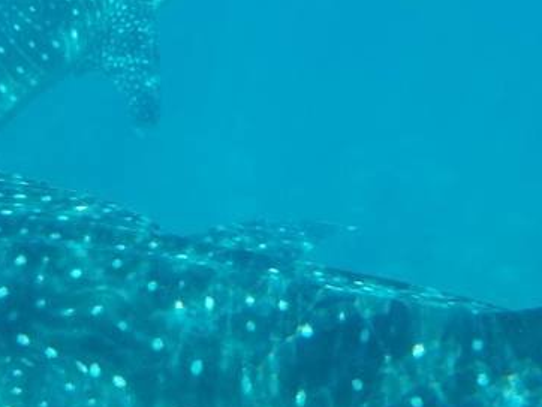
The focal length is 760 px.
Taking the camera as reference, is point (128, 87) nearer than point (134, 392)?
No

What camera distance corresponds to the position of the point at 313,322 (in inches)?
206

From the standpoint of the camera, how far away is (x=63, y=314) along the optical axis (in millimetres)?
5378

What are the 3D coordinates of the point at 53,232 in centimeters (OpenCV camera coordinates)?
(-168, 22, 583)

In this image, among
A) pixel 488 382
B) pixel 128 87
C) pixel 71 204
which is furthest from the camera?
pixel 128 87

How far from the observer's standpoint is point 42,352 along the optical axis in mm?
5293

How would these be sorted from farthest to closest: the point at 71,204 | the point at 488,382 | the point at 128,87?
1. the point at 128,87
2. the point at 71,204
3. the point at 488,382

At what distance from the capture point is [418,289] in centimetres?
568

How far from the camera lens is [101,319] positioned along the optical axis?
5336 millimetres

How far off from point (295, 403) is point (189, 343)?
2.69 ft

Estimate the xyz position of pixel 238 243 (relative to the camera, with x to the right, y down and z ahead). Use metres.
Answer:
(-0.32, 0.39, 7.55)

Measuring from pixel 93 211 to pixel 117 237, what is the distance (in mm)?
592

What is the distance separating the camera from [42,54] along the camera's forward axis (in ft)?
37.6

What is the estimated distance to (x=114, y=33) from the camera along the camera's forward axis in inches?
493

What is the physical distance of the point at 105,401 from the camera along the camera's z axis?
5.19 metres

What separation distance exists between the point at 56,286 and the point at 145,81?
23.7 ft

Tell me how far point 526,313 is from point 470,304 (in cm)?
57

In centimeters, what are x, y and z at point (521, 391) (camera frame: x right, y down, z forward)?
(156, 117, 483)

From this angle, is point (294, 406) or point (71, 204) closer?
point (294, 406)

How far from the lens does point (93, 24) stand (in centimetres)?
1219

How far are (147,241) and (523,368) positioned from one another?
2.78 m

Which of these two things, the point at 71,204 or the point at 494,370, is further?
the point at 71,204

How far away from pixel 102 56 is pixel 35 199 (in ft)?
21.3
